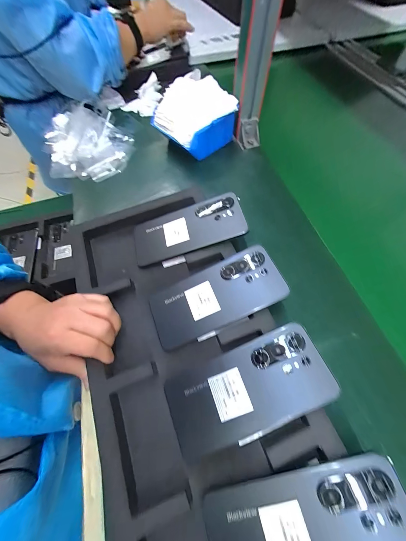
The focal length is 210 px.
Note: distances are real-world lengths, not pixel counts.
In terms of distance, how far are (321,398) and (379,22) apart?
1.29 meters

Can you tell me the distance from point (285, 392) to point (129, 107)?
70.7 cm

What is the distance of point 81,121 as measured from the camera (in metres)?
0.47

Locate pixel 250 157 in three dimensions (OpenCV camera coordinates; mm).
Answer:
(96, -227, 423)

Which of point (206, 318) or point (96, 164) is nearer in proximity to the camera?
point (206, 318)

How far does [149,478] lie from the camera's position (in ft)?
0.68

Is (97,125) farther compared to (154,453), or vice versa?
(97,125)

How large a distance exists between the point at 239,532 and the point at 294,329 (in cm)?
18.3

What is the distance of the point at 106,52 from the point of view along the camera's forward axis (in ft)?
1.60

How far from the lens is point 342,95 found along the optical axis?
86.0 centimetres

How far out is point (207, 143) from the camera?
404mm

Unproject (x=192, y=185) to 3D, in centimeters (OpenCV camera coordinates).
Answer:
(-2.3, -18.1, 44.4)

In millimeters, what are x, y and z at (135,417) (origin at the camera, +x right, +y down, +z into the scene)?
(-76, 163, 233)

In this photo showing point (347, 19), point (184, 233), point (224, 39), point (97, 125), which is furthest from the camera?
point (347, 19)

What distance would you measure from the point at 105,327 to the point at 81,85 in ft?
2.00

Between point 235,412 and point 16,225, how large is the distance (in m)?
0.70

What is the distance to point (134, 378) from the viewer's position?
0.23m

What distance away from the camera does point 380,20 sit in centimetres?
75.9

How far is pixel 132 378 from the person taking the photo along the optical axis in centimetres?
23.0

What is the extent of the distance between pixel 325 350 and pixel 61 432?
303 millimetres

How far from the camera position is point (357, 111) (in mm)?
914

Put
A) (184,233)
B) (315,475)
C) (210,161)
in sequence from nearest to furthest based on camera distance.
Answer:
(315,475)
(184,233)
(210,161)

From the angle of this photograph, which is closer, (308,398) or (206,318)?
(308,398)
